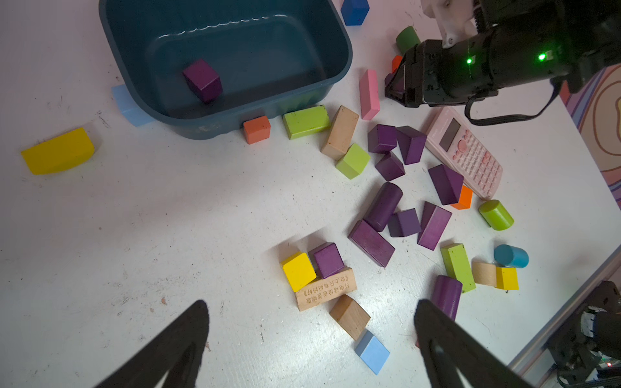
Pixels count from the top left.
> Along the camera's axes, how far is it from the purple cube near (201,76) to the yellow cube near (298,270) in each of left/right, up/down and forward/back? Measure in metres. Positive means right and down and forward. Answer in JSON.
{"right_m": 0.111, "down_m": 0.202, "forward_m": -0.010}
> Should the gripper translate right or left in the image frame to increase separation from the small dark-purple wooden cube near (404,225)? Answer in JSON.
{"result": "left"}
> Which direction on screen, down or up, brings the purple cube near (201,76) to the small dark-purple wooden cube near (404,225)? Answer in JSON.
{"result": "down"}
